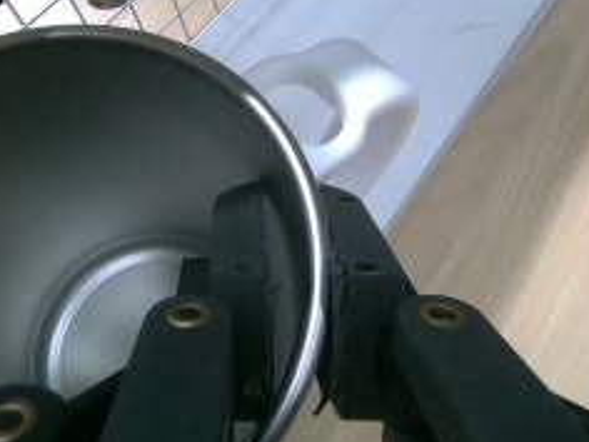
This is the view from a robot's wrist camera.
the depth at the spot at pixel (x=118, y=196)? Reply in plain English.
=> The depth at the spot at pixel (x=118, y=196) is 164 millimetres.
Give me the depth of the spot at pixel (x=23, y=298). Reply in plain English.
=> The z-distance from the camera to the spot at pixel (x=23, y=298) is 161 millimetres.
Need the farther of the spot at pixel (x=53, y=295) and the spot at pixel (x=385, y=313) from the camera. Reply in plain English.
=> Between the spot at pixel (x=53, y=295) and the spot at pixel (x=385, y=313), the object deeper in the scene is the spot at pixel (x=53, y=295).
